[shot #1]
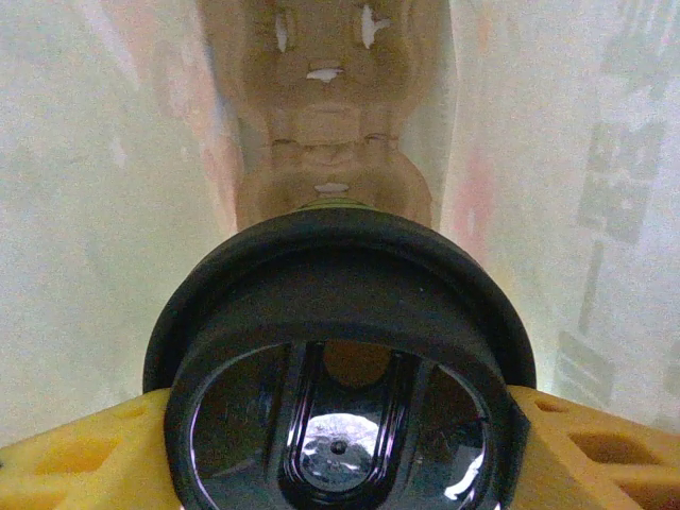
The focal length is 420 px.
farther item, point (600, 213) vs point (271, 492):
point (600, 213)
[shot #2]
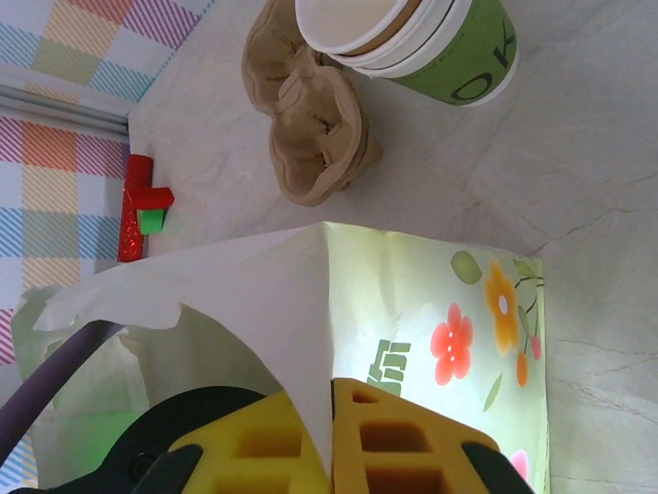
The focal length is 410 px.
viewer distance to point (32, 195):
28.2 inches
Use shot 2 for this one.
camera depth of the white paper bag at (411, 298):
5.5 inches
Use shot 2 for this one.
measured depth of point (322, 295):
3.7 inches
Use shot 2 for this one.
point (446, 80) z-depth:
9.7 inches
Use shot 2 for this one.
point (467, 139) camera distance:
12.0 inches
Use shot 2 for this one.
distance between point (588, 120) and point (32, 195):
32.8 inches
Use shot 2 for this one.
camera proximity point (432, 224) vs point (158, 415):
point (158, 415)
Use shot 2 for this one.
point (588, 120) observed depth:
9.8 inches
